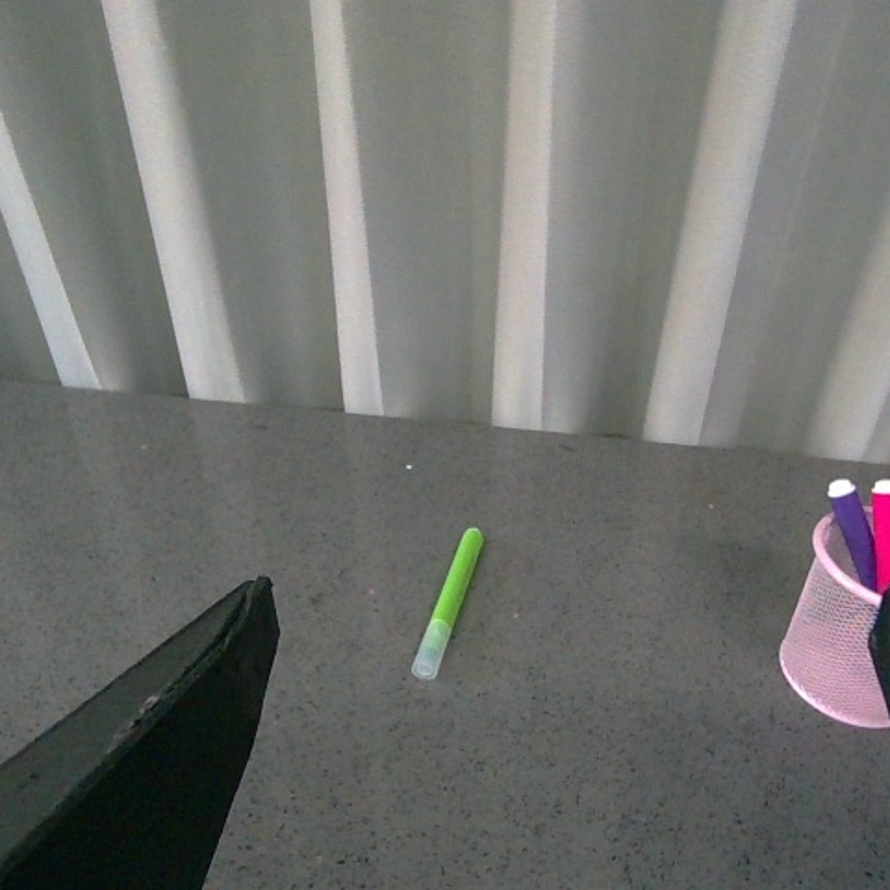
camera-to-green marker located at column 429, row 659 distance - 17.5 inches
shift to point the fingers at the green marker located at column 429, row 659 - 2.0 inches left / 10.1 inches down
